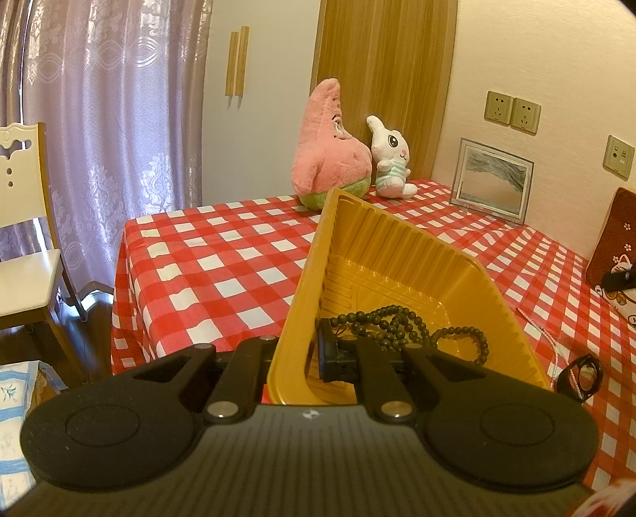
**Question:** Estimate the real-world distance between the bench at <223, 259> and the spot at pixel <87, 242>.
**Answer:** That's roughly 1169 mm.

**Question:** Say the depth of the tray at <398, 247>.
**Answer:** I'd say 324 mm.

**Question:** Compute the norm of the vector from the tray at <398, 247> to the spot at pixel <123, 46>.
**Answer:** Approximately 1297 mm.

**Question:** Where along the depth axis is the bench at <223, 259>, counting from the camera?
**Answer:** Close to 360 mm.

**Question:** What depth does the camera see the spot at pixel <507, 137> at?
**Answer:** About 652 mm from the camera.

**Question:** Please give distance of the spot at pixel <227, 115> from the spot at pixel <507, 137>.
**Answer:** About 871 mm apart.

